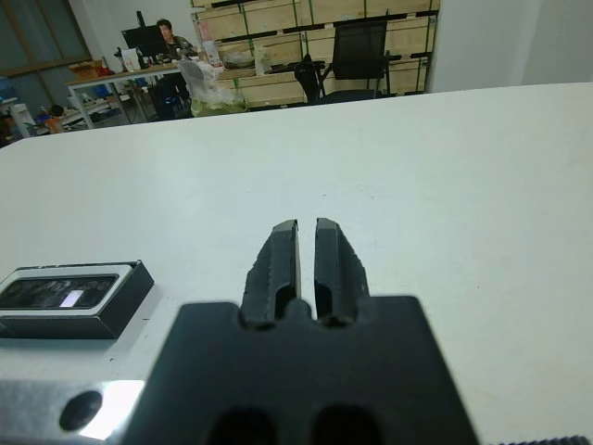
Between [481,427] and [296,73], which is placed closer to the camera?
[481,427]

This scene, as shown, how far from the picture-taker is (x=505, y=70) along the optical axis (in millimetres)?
2109

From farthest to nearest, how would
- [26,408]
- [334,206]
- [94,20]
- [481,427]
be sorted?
[94,20], [334,206], [26,408], [481,427]

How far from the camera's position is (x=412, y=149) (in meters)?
0.350

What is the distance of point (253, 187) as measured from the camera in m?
0.319

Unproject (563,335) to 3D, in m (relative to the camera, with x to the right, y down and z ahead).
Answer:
(0.133, 0.050, 0.139)

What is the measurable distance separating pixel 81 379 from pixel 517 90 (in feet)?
2.429

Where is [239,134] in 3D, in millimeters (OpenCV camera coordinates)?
(-120, -185, 493)

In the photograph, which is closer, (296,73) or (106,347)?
(106,347)

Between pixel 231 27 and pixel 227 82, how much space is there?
1.939 ft

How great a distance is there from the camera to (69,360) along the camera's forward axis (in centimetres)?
16.0

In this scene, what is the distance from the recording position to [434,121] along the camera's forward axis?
427 mm

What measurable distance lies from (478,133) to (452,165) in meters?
0.110

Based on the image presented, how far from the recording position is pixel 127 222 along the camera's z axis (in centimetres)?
28.7

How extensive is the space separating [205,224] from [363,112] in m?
0.392

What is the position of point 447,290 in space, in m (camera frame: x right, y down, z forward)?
(0.087, 0.033, 0.171)

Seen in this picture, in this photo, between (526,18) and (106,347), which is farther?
(526,18)

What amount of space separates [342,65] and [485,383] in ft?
8.176

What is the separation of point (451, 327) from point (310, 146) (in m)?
0.326

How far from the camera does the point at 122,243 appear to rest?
0.257 metres

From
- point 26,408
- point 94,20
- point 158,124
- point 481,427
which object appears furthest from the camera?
point 94,20

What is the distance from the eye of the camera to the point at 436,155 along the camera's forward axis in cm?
32.8

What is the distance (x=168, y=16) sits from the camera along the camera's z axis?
3.231m
